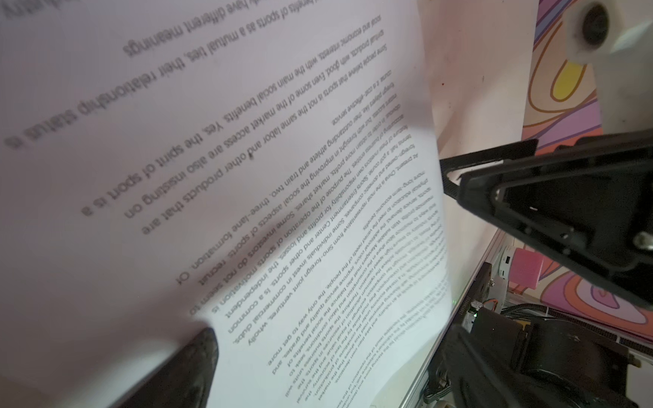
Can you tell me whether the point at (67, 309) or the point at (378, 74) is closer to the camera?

The point at (67, 309), it seems.

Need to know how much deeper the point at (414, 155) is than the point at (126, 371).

Looks like 9.5 centimeters.

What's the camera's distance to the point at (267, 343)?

I'd say 11.8 centimeters.

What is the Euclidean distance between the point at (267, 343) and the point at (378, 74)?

Just about 13.6 centimeters.

